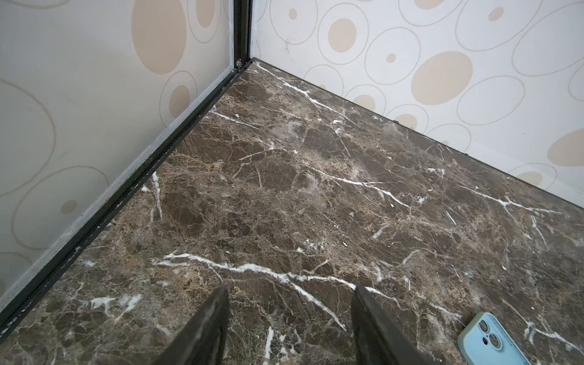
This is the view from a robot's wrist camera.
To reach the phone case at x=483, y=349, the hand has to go right.
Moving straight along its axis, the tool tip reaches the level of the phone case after 3.2 inches.
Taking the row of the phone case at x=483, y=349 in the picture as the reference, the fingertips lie above it.
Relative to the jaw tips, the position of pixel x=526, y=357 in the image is lower.
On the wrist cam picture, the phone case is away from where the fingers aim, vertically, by 8.4 inches down.
